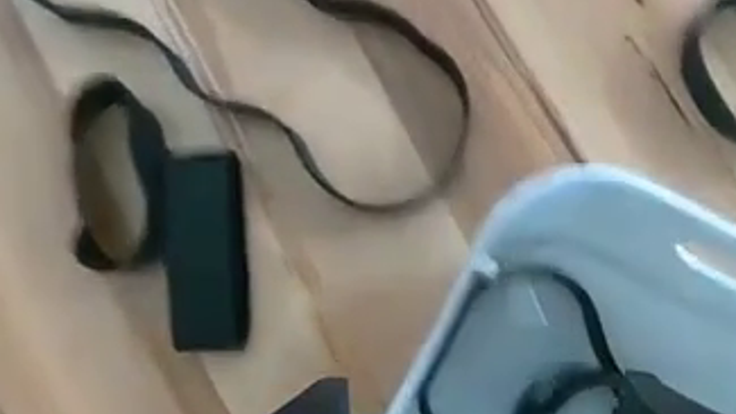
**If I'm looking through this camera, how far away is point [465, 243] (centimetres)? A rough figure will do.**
It's about 22 centimetres away.

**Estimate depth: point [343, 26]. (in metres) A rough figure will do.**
Approximately 0.23 metres.

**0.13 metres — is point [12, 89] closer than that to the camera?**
No.

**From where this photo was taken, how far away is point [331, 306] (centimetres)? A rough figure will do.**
About 22 centimetres.

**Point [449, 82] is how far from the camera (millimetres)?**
Somewhere near 226 millimetres.

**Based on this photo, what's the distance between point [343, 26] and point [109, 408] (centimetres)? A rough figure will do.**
14 centimetres or so.

